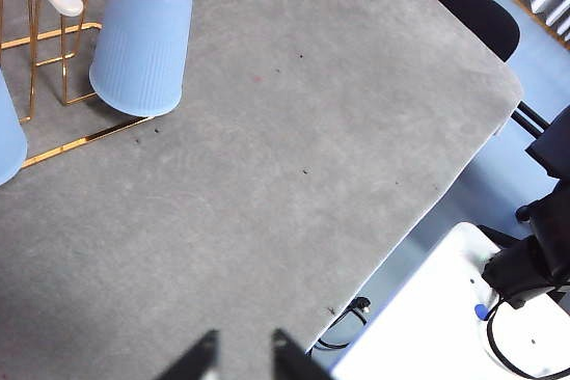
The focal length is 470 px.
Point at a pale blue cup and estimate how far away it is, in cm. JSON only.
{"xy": [137, 68], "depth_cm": 38.3}
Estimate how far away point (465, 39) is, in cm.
78.4
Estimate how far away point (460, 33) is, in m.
0.785
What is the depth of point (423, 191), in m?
0.573
